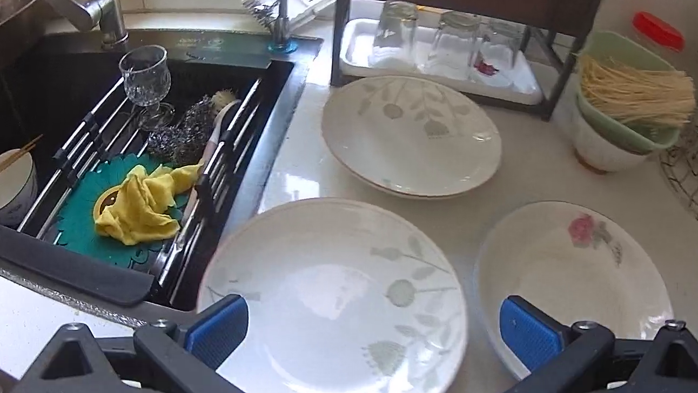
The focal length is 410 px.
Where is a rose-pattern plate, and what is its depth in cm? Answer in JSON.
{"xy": [565, 257], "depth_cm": 34.9}
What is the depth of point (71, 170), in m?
0.399
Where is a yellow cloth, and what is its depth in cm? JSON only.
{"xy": [136, 218], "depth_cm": 38.8}
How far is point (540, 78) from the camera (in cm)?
57.8
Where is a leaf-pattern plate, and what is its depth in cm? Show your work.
Location: (413, 138)
Edges: (322, 125), (501, 149)
Size in pixels = sqrt((501 - 322)**2 + (149 - 125)**2) = 181 px
Actual size ~ 18.0 cm
Distance = focal length * actual size / size in pixels = 410 * 18.0 / 181 = 40.8 cm
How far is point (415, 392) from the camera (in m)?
0.241
